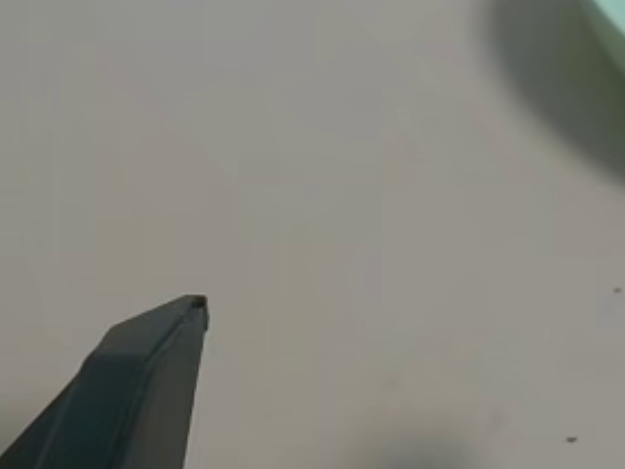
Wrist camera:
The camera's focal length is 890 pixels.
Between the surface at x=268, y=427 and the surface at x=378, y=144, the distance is 3 inches.
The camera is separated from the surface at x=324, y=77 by 10 inches.
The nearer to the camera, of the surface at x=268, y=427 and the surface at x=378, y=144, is the surface at x=268, y=427.
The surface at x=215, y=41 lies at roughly 10 inches from the camera.
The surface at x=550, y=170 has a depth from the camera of 9 inches.
